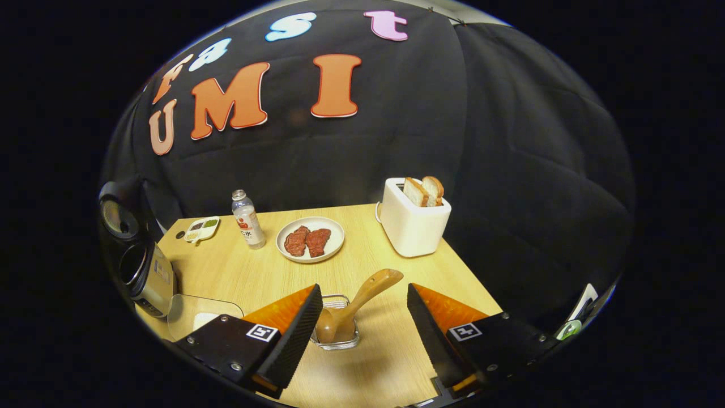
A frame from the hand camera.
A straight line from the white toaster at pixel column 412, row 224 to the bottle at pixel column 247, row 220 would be 0.41 metres long.
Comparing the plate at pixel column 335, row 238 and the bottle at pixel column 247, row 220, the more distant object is the plate.
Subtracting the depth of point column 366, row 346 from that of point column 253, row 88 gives 0.18 metres.
